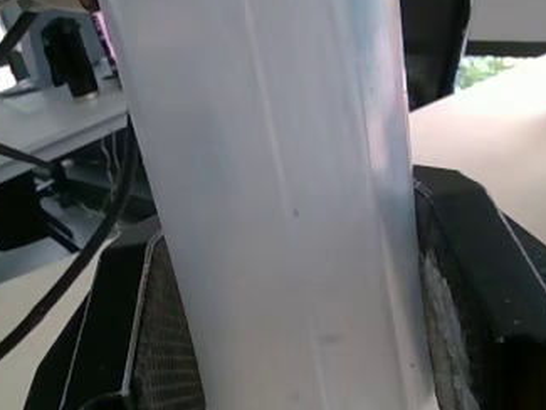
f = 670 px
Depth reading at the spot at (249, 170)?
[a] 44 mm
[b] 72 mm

[b] 72 mm

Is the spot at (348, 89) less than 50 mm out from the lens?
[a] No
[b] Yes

[a] No

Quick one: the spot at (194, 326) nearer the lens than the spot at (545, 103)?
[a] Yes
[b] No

[a] Yes

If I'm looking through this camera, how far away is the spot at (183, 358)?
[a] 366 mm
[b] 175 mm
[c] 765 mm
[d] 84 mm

[d] 84 mm

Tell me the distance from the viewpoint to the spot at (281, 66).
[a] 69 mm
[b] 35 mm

[a] 69 mm

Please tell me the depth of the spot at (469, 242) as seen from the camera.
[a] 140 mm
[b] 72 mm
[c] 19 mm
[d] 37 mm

[b] 72 mm

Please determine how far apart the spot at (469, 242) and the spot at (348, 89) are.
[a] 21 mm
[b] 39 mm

[a] 21 mm

